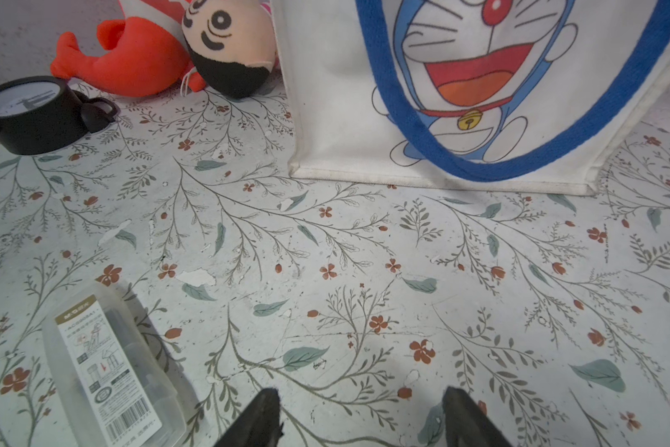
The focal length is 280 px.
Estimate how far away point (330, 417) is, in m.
0.176
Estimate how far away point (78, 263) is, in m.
0.236
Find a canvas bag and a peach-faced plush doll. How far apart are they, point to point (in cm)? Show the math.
Canvas bag: at (506, 89), depth ~ 22.3 cm
Peach-faced plush doll: at (227, 28), depth ~ 31.9 cm
Gap in the image plane ~ 29.2 cm
Depth gap = 31.9 - 22.3 = 9.6 cm
Distance = sqrt(gap in the image plane**2 + depth gap**2) = sqrt(29.2**2 + 9.6**2) = 30.7 cm
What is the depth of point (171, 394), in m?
0.172
